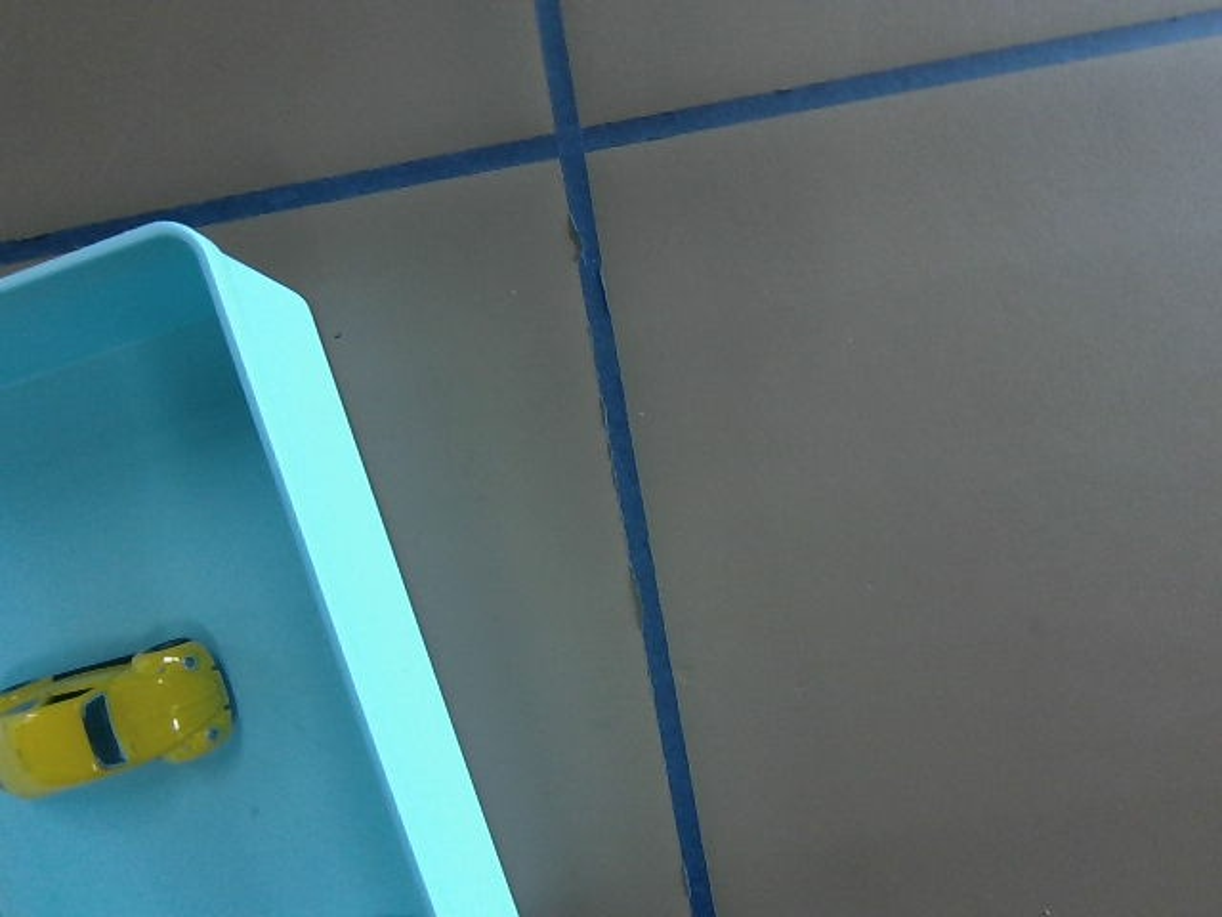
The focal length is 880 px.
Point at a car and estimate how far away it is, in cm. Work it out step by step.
Pixel: (117, 719)
Edge pixels: (97, 668), (122, 768)
Size in the image = √((122 - 97)² + (768 - 668)²) = 103 px
Physical size ≈ 4.3 cm
Depth = focal length · physical size / size in the image = 880 · 4.3 / 103 = 36.7 cm
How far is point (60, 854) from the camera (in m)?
0.392
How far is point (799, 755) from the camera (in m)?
0.380
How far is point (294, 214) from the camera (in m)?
0.365
